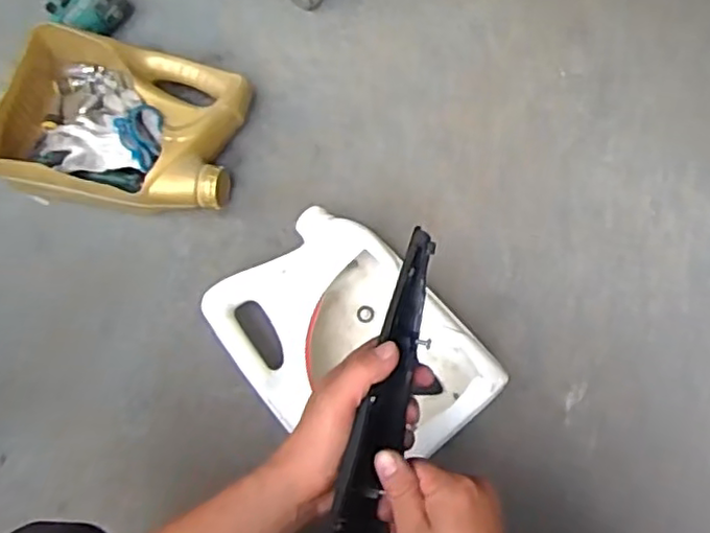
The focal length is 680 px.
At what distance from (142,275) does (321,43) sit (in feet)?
1.330

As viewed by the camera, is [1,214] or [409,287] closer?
[409,287]

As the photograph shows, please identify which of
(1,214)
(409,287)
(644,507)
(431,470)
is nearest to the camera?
(431,470)

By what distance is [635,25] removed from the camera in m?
0.941

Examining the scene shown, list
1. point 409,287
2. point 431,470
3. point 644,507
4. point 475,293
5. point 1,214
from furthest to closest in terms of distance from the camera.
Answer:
point 1,214 > point 475,293 > point 644,507 > point 409,287 > point 431,470

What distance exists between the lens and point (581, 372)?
2.555 ft

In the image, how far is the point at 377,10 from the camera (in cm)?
96.3

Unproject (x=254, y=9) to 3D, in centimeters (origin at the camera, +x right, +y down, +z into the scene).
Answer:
(-14.6, -37.1, 99.1)

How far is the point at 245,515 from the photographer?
16.98 inches

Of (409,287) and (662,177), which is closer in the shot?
(409,287)

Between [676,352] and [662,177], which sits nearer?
[676,352]

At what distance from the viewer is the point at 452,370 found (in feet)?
2.591

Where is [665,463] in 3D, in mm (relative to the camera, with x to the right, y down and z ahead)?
(341, 216, 743)

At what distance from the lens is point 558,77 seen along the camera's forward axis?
916 mm

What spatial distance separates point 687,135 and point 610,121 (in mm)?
99

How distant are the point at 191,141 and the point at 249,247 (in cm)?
14.5

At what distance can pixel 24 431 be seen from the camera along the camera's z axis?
2.652 feet

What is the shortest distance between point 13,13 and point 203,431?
0.796 m

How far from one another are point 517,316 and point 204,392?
0.378 meters

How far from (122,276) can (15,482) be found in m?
0.266

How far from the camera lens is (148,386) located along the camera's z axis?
0.792 metres

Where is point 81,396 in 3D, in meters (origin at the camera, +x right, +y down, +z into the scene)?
(-0.321, 0.153, 0.808)

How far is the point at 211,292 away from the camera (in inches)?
30.82
